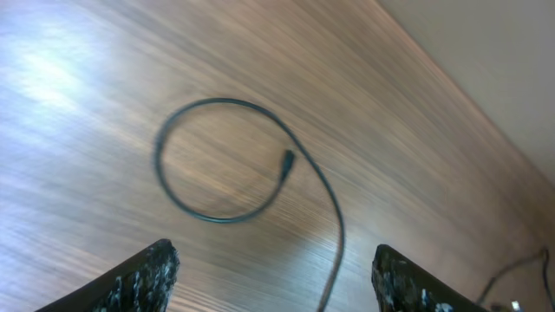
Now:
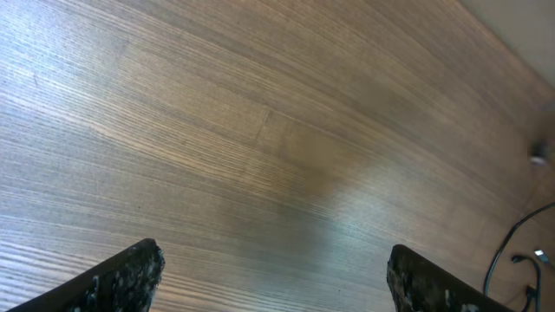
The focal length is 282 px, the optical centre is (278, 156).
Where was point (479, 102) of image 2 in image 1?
[466, 164]
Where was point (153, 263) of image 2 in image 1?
on the gripper
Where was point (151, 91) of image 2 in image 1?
[206, 128]
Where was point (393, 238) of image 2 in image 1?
hidden
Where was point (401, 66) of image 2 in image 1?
[405, 127]
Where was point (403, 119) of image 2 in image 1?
[404, 172]
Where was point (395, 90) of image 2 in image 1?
[399, 147]
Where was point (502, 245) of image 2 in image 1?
[484, 295]
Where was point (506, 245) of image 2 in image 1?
[487, 296]
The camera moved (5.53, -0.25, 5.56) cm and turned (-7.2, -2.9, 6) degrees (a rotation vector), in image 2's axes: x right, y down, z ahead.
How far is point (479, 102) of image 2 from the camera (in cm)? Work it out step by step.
Same point in image 1: (466, 164)
Lens distortion: small
With the camera's turn undone = (466, 164) rotated by (7.2, 2.9, -6) degrees = (487, 107)
Shift in x = 487 - 479 = 8 px, too small to triangulate
Estimated depth ~ 47.9 cm
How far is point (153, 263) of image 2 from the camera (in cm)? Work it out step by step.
Same point in image 1: it moves with the camera, so can't triangulate
Estimated depth ~ 9.2 cm
